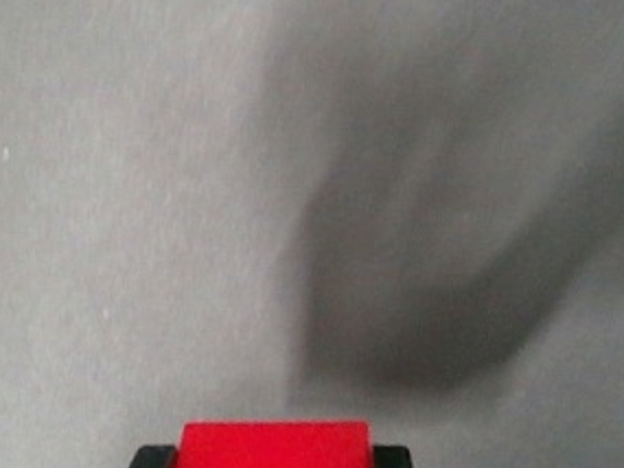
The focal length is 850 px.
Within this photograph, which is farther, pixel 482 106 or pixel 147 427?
pixel 147 427

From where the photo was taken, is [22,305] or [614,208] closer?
[614,208]

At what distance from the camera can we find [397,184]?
166mm

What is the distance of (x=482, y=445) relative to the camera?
0.630ft

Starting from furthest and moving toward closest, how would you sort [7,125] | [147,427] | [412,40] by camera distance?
[147,427] > [7,125] > [412,40]

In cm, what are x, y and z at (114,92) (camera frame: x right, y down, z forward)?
(-3.9, -2.8, 16.6)

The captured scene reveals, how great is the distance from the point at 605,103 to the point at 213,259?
0.276 ft

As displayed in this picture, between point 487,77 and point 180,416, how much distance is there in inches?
4.16

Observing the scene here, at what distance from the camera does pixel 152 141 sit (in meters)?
0.170

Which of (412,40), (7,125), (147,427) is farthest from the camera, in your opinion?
(147,427)

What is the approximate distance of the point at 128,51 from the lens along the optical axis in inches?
6.36

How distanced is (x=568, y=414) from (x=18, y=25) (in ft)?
0.459

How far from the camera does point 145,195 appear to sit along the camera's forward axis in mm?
176

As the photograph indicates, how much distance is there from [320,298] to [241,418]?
1.51 inches

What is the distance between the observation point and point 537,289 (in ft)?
0.567

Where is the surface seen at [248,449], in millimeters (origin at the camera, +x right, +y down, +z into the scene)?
(-11, 38, 149)

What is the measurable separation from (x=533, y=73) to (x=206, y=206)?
7.0 centimetres

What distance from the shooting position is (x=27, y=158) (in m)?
0.176

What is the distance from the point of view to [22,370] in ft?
0.657

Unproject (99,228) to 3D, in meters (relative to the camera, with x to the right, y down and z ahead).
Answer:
(-0.045, -0.001, 0.181)

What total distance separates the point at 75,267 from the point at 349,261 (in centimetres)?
6.1

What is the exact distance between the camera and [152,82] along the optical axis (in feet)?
0.538

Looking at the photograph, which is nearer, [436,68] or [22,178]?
[436,68]
